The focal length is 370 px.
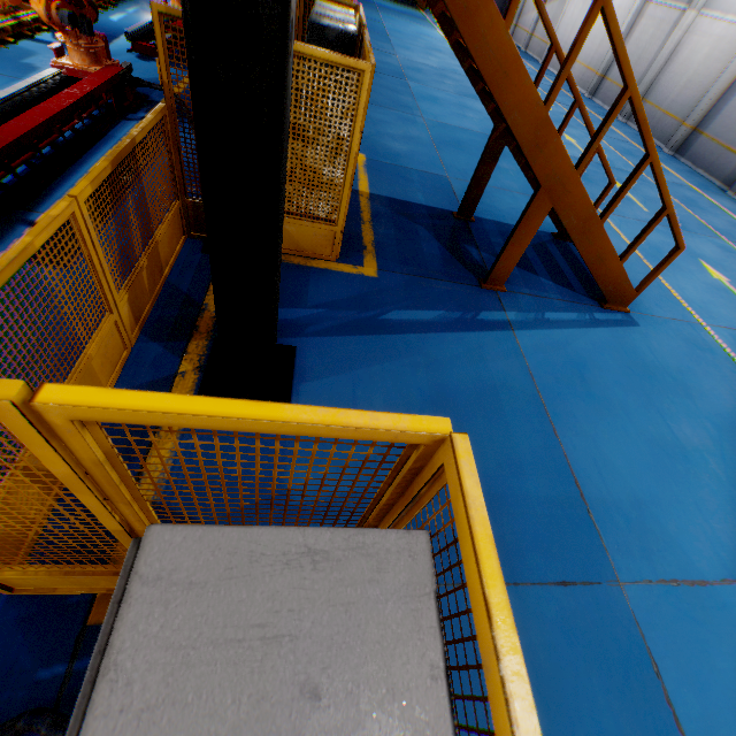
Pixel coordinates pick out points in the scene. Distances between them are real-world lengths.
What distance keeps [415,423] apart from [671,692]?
11.7 ft

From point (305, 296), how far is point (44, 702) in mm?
3895

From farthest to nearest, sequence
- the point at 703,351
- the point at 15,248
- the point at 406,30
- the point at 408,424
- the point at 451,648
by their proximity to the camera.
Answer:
1. the point at 406,30
2. the point at 703,351
3. the point at 451,648
4. the point at 15,248
5. the point at 408,424

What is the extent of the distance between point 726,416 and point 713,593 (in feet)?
9.14

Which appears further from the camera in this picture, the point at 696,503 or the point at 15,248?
the point at 696,503

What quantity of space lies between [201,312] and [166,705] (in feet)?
13.0

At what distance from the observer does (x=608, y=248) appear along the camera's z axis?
529 centimetres

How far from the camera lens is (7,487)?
2.15 m

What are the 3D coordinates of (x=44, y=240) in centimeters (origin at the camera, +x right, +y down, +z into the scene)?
(-193, -76, 220)

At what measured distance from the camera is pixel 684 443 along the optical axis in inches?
176

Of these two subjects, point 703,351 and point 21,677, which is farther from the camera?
point 703,351

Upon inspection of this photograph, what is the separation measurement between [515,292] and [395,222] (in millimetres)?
2354

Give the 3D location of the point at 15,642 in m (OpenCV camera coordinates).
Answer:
(-2.04, 1.59, 2.13)

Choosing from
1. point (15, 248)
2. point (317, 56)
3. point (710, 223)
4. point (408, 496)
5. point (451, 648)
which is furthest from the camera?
point (710, 223)

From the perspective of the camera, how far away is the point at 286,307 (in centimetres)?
441

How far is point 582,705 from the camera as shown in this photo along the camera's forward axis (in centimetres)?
255

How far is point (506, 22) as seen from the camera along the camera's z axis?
133 inches

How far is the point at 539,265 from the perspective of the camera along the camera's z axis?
259 inches

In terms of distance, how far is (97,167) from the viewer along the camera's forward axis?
272 cm

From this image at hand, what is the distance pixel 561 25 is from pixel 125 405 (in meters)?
35.0

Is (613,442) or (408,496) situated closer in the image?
(408,496)

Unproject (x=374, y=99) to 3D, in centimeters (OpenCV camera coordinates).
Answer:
(19, -793, 1087)

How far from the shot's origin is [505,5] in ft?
106
